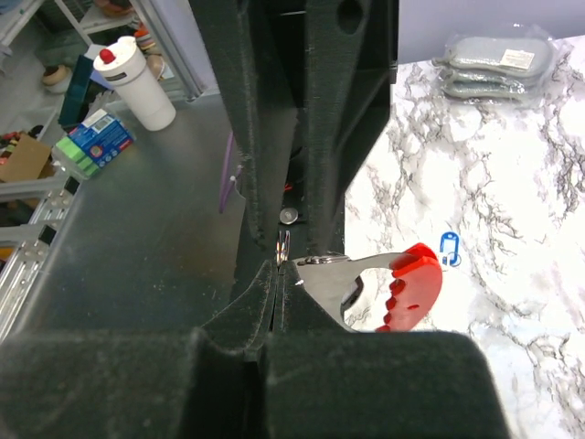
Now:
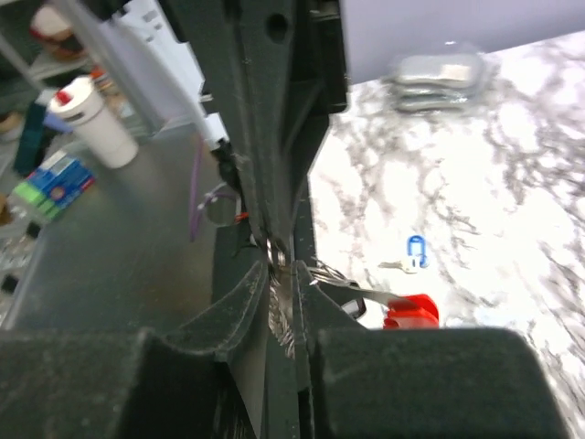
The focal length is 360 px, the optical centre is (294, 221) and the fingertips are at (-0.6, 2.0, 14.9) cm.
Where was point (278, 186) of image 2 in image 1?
[326, 190]
